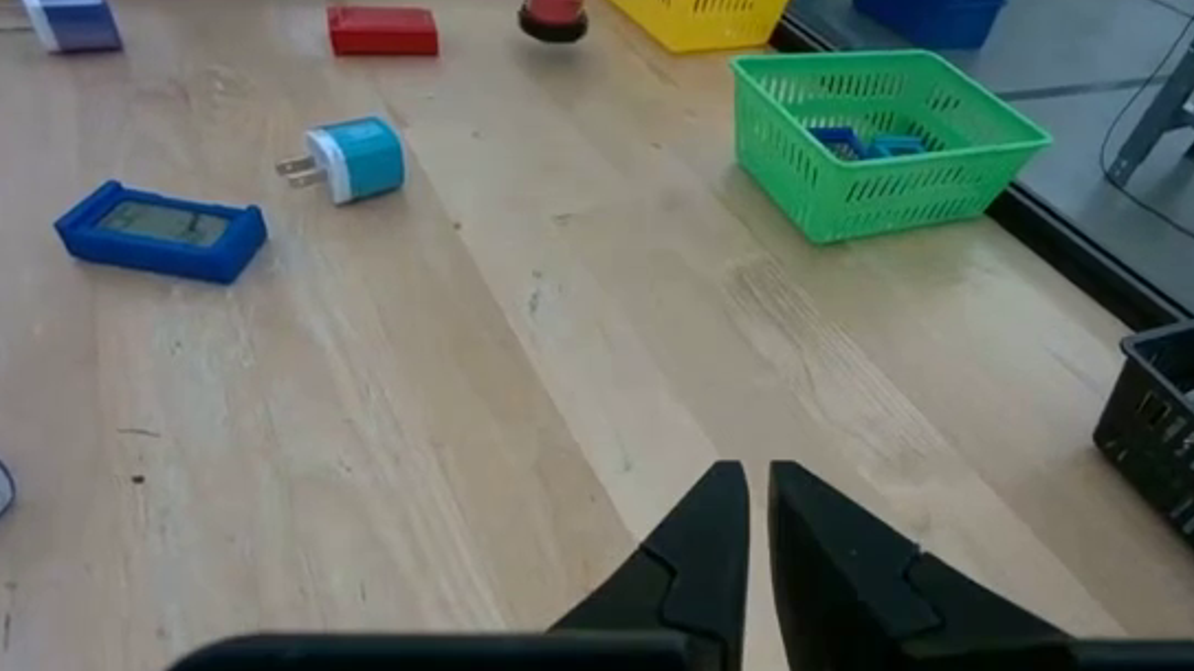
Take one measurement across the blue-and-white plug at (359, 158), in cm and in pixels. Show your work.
Physical size: about 5.3 cm
Edges: (285, 175), (401, 149)
Size in pixels = sqrt((401 - 285)^2 + (175 - 149)^2) = 119 px
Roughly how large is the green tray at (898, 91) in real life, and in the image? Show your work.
Physical size: about 16.7 cm
Edges: (738, 151), (1050, 141)
Size in pixels = sqrt((1050 - 738)^2 + (151 - 141)^2) = 312 px
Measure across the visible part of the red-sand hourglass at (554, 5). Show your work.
Physical size: about 3.7 cm
Edges: (524, 5), (581, 5)
Size in pixels = 581 - 524 = 57 px
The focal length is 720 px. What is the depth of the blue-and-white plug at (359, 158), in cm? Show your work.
Depth = focal length * physical size / size in pixels = 720 * 5.3 / 119 = 32.1 cm
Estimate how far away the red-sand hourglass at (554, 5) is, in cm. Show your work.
Depth = focal length * physical size / size in pixels = 720 * 3.7 / 57 = 46.7 cm
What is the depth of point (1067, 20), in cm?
343.9
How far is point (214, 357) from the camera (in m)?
0.261
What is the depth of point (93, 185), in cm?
31.3
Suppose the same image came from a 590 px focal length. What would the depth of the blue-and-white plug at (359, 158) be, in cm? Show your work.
Depth = focal length * physical size / size in pixels = 590 * 5.3 / 119 = 26.3 cm
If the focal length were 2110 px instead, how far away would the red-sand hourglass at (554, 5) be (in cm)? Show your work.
Depth = focal length * physical size / size in pixels = 2110 * 3.7 / 57 = 137.0 cm
